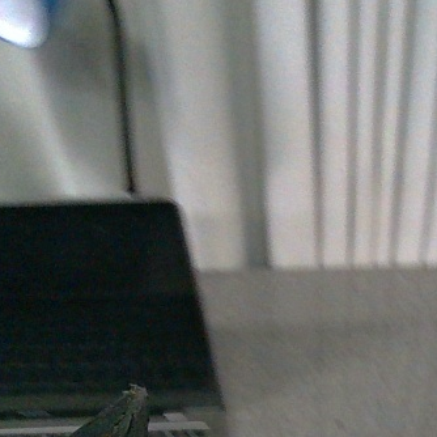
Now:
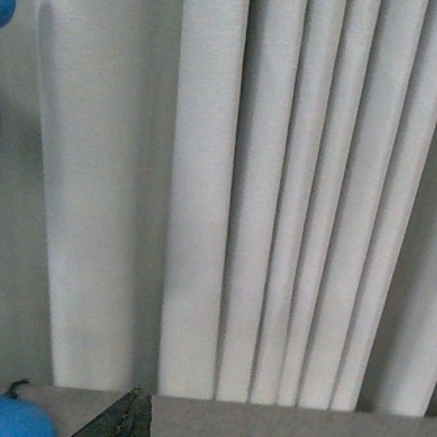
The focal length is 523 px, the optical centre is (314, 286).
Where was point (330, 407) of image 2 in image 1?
[425, 263]
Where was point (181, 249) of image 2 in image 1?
[276, 128]
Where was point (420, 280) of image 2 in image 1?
out of view
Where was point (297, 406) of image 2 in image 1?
[396, 265]
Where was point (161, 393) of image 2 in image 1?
[276, 269]
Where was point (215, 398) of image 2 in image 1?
[322, 267]
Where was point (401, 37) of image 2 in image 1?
out of view
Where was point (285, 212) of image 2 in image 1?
[362, 76]
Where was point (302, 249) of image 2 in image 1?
[381, 110]
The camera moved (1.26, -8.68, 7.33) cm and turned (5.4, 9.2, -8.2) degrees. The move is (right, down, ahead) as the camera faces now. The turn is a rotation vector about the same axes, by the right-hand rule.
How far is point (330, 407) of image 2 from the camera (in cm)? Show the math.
Match in image 1: (425, 263)
Lens distortion: small
Corrected for the turn = (425, 263) rotated by (-5.4, -9.2, 8.2) degrees = (338, 322)
Parallax in y = 322 - 407 = -85 px
Pixels from centre = 322 - 286 = 36 px
Depth = (focal length * move down - pixels from centre * move ahead) / parallax = (523 * (-8.68) - 36 * 7.33) / (-85) = (-4539.64 - 263.88) / (-85) = -4803.52 / (-85) = 56.5 cm
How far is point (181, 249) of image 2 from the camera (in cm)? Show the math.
Match in image 1: (276, 128)
Lens distortion: small
Corrected for the turn = (276, 128) rotated by (-5.4, -9.2, 8.2) degrees = (212, 168)
Parallax in y = 168 - 249 = -81 px
Pixels from centre = 168 - 286 = -118 px
Depth = (focal length * move down - pixels from centre * move ahead) / parallax = (523 * (-8.68) - (-118) * 7.33) / (-81) = (-4539.64 - (-864.94)) / (-81) = -3674.7 / (-81) = 45.4 cm
